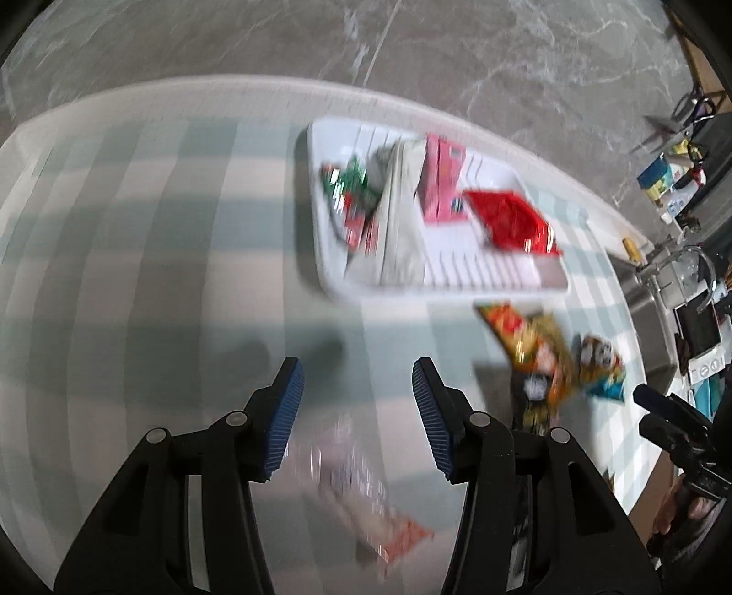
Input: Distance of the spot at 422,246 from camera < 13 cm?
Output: nope
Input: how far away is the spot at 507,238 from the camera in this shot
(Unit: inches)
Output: 11.7
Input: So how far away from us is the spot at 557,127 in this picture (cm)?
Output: 32.1
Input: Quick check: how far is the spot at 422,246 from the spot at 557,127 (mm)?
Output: 370
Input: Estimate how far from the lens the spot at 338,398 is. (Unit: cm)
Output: 18.6
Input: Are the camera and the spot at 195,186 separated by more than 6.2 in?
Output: yep
